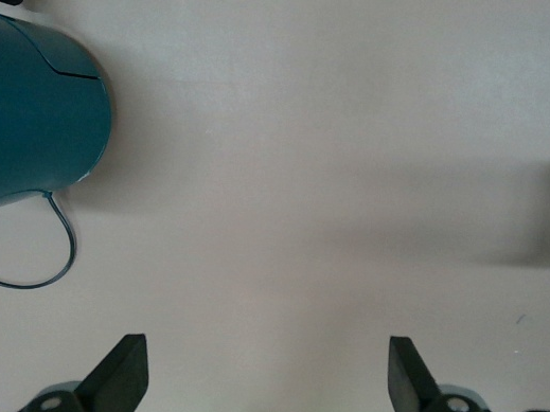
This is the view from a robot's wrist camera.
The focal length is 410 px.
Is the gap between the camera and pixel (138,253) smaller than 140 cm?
Yes.
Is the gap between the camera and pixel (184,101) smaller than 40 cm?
No.
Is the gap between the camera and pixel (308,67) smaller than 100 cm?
Yes.
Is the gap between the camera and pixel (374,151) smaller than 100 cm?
Yes.
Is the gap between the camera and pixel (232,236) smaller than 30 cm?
No.
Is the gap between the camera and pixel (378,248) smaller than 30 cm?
No.
